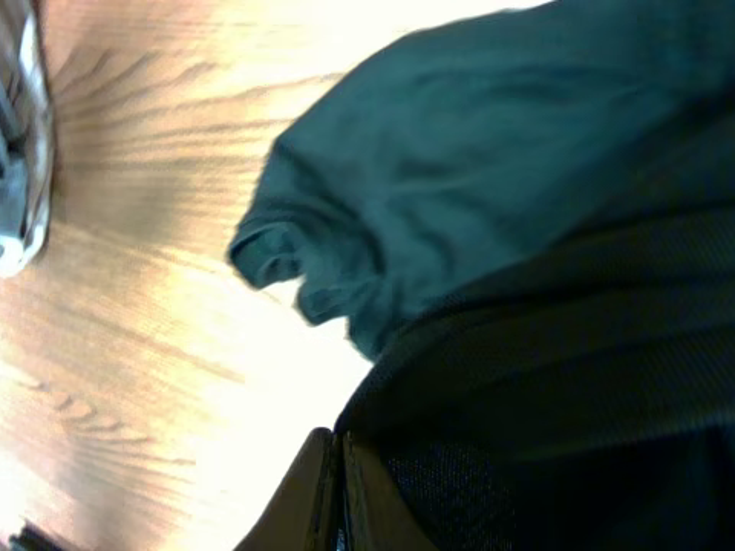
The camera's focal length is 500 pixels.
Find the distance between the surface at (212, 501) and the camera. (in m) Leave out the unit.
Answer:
0.375
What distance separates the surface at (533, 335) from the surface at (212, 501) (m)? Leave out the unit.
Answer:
0.316
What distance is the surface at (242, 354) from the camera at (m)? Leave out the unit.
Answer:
0.321
